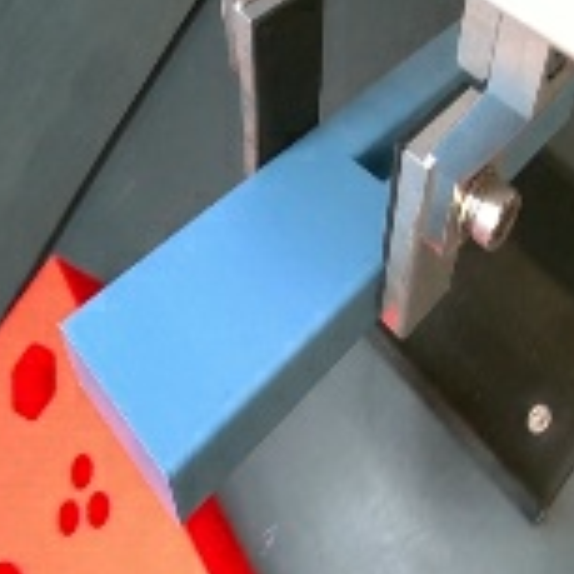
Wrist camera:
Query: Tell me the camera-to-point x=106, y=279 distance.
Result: 40.9 centimetres
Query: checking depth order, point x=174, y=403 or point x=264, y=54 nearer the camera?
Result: point x=174, y=403
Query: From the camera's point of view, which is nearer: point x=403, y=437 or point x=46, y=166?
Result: point x=403, y=437
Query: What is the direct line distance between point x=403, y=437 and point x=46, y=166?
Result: 28.0 centimetres
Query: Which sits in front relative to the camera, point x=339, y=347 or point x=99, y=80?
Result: point x=339, y=347
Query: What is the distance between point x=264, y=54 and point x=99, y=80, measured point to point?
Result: 29.7 centimetres
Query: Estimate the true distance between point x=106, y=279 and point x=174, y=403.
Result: 30.4 centimetres
